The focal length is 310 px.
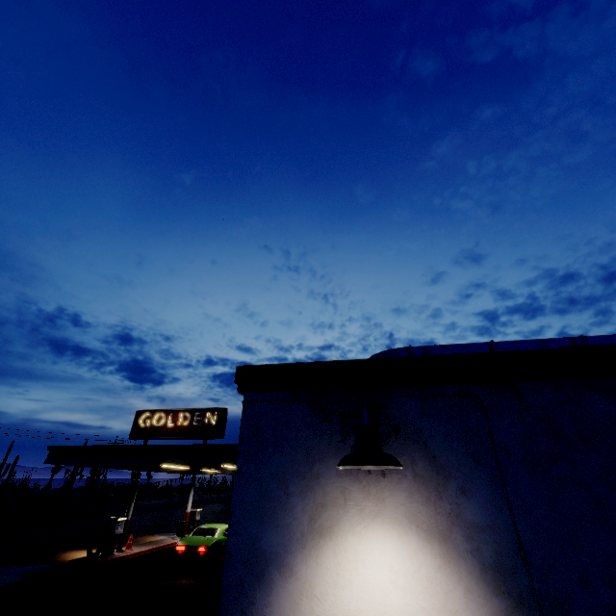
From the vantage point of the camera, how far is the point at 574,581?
6.69 feet

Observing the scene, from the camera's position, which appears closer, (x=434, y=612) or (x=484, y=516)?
(x=434, y=612)

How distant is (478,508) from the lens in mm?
2320

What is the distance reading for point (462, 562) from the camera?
2189 millimetres

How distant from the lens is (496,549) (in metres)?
2.19

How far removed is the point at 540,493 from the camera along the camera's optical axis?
230 cm

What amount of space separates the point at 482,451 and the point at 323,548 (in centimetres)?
147

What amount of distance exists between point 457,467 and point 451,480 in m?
0.11

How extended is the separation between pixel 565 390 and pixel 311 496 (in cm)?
232

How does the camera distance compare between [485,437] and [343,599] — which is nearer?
[343,599]

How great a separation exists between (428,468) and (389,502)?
0.42m

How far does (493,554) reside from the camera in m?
2.18

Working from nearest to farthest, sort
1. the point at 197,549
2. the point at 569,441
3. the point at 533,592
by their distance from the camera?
the point at 533,592
the point at 569,441
the point at 197,549

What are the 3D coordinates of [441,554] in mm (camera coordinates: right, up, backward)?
(965, -1788, -2230)

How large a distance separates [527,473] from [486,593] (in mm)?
869

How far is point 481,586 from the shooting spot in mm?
2109

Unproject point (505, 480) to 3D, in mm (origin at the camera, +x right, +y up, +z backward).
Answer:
(1525, -1332, -2375)

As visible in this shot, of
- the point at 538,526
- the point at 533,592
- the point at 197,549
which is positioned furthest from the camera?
the point at 197,549

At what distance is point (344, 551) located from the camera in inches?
92.4

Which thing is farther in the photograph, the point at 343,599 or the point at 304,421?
the point at 304,421

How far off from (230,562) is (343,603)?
2.96ft

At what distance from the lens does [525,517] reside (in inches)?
88.4

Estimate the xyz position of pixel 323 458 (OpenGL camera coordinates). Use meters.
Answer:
(0.14, -1.32, -2.69)
